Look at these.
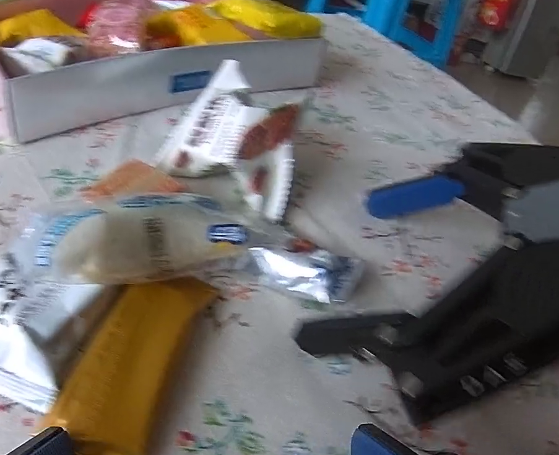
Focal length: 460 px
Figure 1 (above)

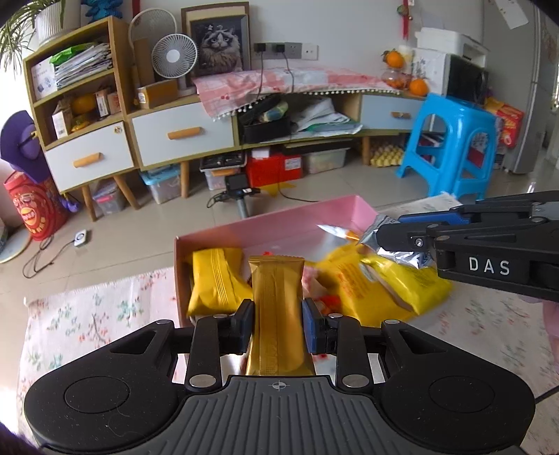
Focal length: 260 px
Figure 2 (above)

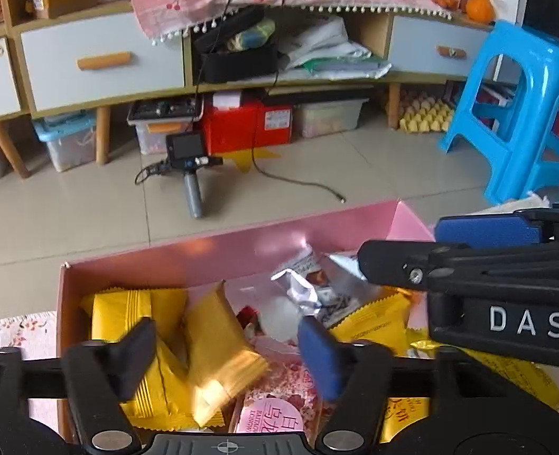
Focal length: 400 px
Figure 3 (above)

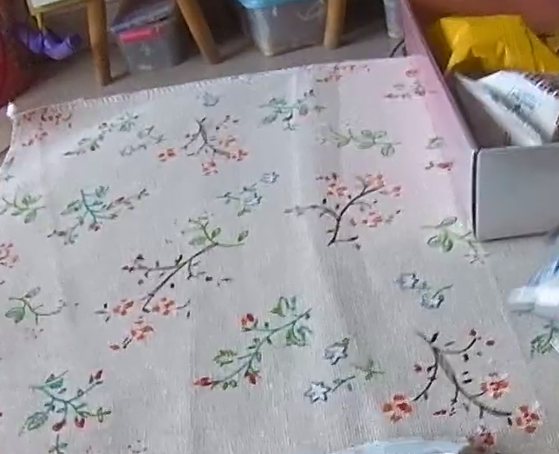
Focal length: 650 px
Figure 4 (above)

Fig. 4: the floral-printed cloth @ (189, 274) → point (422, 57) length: 16.9 centimetres
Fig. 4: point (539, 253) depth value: 26.0 centimetres
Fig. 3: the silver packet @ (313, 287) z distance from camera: 25.4 centimetres
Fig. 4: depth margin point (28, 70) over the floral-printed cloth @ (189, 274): 101.3 centimetres
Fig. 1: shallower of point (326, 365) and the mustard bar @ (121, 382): The mustard bar @ (121, 382)
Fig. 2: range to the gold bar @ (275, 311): 14.9 centimetres
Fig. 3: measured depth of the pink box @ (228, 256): 26.8 centimetres
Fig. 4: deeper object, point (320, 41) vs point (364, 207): Point (320, 41)
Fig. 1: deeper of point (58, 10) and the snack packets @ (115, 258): Point (58, 10)
